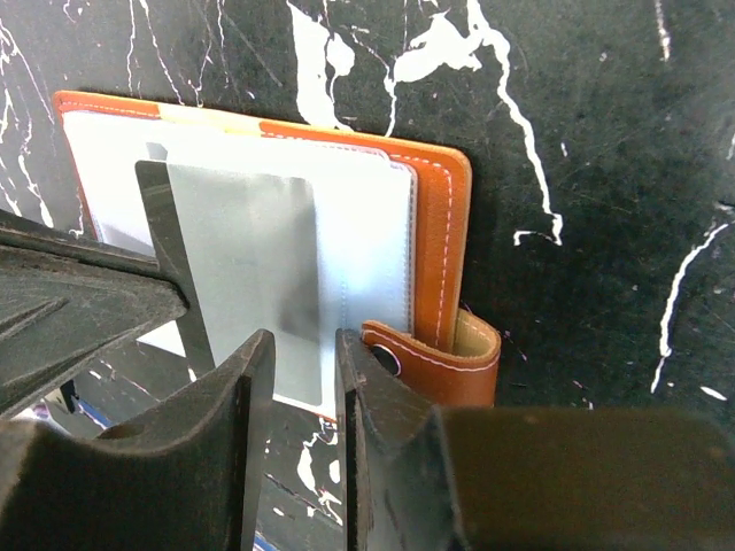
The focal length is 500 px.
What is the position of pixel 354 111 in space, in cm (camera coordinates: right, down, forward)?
(-0.3, -3.9, 12.0)

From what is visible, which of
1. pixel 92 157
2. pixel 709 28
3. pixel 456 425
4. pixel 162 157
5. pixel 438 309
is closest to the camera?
pixel 456 425

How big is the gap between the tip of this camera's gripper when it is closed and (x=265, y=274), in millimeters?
22

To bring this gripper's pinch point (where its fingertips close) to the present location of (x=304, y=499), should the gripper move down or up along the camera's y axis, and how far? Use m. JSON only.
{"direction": "down", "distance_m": 0.083}

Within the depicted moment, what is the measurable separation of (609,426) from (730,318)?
82 millimetres

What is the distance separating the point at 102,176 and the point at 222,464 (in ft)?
0.425

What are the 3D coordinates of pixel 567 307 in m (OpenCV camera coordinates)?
(0.044, 0.007, 0.114)

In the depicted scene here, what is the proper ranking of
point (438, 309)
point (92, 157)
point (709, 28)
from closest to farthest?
point (709, 28) < point (438, 309) < point (92, 157)

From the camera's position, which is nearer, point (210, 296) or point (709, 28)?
point (709, 28)

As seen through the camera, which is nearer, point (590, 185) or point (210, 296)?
point (590, 185)

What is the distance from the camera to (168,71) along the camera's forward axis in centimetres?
14.5

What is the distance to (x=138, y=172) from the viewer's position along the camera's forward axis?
151mm

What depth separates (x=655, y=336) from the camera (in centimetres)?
10.7

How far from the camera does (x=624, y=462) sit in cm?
3.3

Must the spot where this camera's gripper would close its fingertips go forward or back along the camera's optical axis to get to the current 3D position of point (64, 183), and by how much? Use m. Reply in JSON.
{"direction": "forward", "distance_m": 0.061}

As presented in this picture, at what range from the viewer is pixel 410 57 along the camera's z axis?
10.7 centimetres

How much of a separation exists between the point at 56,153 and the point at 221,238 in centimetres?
11.2

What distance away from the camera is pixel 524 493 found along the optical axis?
1.23 inches

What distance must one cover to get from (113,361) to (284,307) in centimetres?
17.3

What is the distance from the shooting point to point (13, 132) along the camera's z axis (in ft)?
0.697

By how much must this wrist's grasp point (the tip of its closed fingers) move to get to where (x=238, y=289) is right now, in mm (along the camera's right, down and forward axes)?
(-20, -15, 5)

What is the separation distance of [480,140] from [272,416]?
143 mm

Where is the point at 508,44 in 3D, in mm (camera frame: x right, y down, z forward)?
(26, -44, 97)

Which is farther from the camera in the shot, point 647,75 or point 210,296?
point 210,296

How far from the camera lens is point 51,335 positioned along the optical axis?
0.477 ft

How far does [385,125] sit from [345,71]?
0.62 inches

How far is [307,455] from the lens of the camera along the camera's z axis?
0.662 feet
